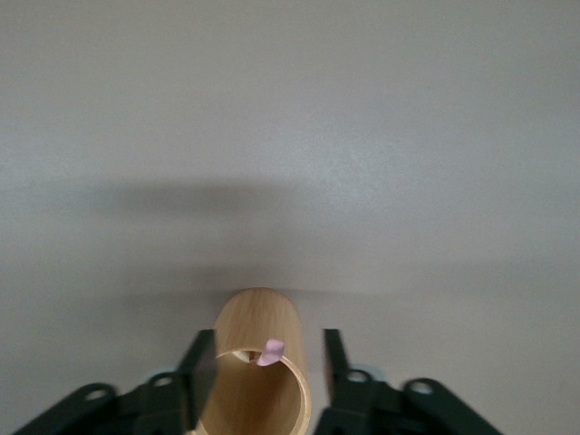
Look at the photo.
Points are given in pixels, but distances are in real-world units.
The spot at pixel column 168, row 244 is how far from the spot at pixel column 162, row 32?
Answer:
191 millimeters
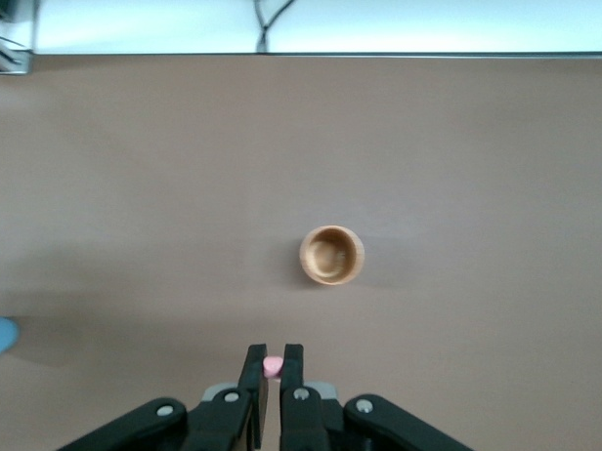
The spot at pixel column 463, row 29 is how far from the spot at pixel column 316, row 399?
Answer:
739 millimeters
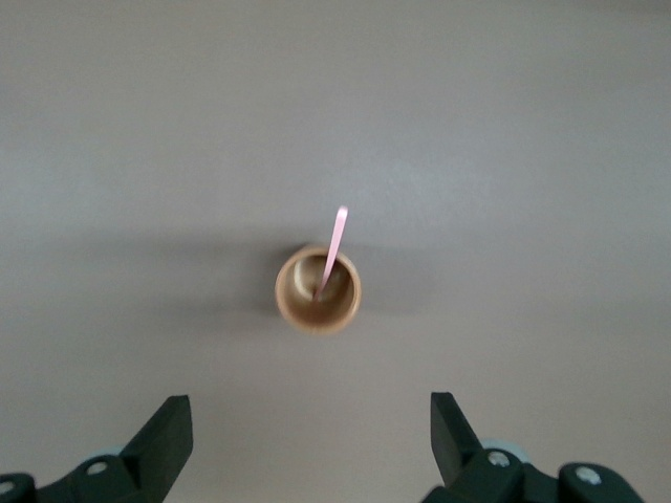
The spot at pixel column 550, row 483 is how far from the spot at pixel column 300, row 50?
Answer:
491 millimeters
